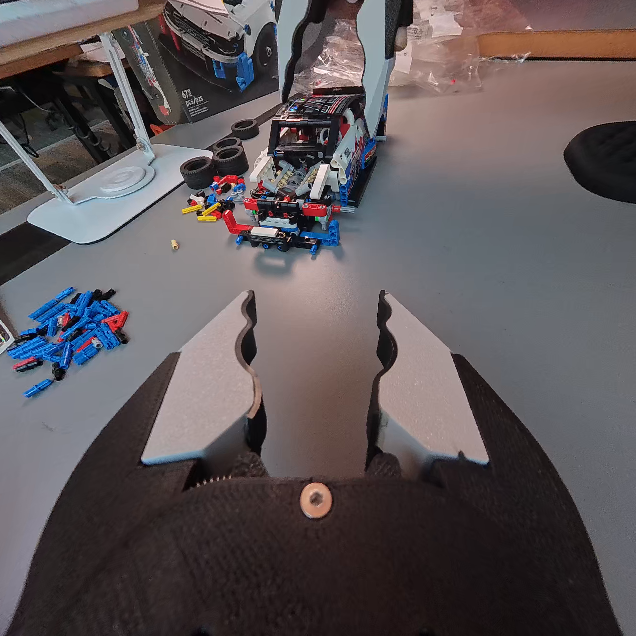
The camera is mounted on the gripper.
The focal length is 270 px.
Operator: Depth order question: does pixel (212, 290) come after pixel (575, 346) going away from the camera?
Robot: Yes.
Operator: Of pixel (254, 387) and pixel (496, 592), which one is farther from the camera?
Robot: Pixel (254, 387).
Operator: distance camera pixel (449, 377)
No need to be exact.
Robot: 8 centimetres.
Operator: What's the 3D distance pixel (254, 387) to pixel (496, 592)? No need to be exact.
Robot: 6 centimetres.
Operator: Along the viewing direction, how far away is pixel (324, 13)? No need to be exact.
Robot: 26 centimetres.
